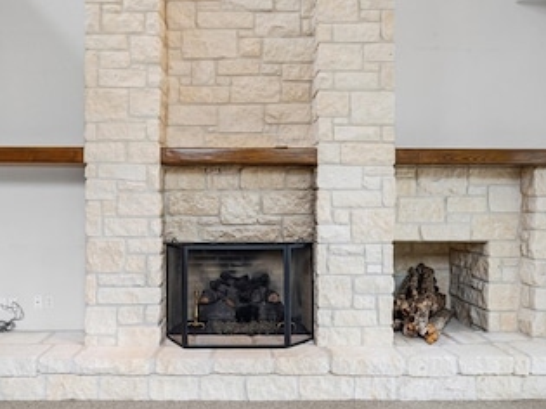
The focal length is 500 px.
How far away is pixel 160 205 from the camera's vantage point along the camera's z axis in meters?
3.10

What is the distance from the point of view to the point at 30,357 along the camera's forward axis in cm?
286

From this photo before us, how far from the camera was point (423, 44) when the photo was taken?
3.65 m

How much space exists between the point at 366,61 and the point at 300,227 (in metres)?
1.15

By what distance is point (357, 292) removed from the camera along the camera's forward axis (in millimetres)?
3156

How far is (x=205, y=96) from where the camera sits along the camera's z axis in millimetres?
3473

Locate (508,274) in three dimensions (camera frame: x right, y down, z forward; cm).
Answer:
(158, 47, 356)

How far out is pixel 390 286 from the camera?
10.4ft

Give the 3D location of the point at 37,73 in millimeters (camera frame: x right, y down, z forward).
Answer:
(-1667, -924, 3398)

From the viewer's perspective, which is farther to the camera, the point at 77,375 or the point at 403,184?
the point at 403,184

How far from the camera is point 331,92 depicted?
3140mm

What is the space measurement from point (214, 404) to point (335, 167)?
1.57 meters

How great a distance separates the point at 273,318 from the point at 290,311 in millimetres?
280

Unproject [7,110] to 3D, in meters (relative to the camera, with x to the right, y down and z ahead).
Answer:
(-1.88, -0.67, 3.40)

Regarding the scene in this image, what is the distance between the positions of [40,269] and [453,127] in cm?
309

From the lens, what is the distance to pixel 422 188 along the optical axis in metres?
3.44

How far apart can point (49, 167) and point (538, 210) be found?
328 centimetres

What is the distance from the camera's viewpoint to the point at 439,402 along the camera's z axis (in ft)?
9.86

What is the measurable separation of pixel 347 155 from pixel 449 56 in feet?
4.00
